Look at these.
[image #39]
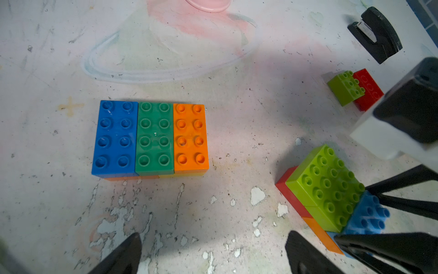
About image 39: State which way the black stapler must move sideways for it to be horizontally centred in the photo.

Left

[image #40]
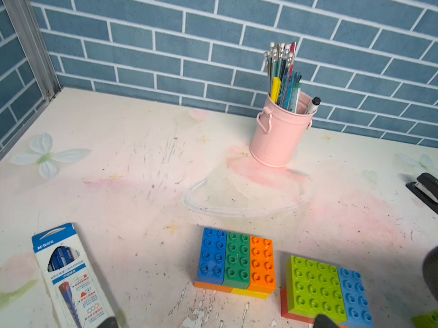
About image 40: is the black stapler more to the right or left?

Right

